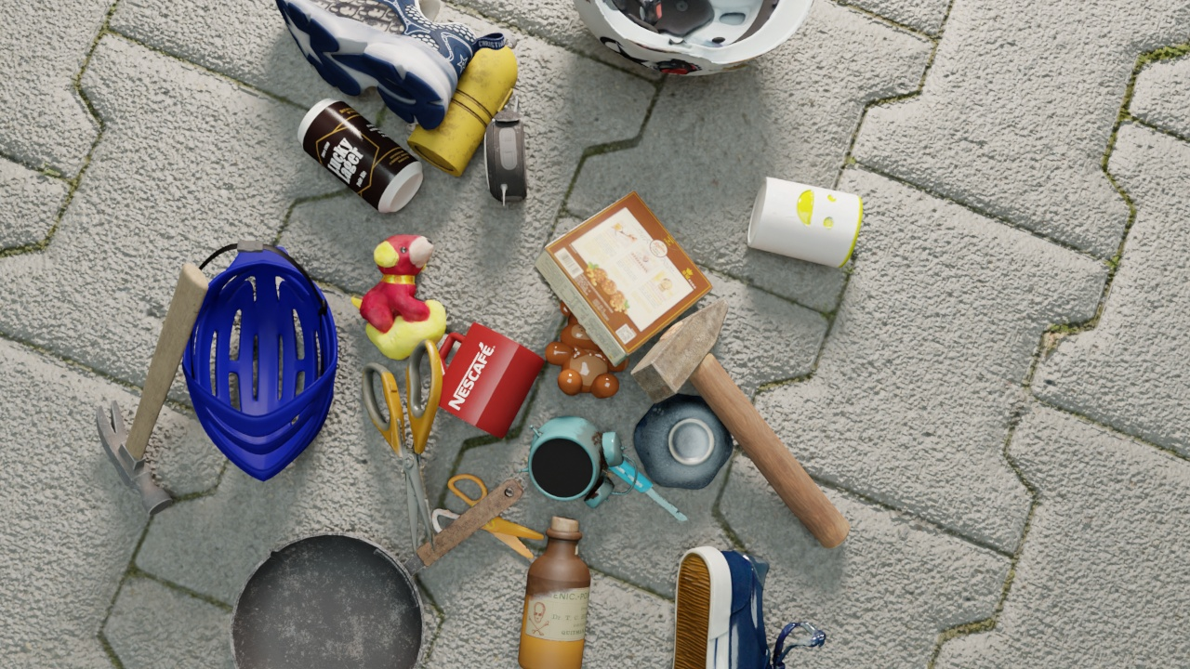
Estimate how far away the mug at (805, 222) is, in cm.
94.8
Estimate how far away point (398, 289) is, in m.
0.905
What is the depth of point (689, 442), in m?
0.904
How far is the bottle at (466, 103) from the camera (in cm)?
95.7
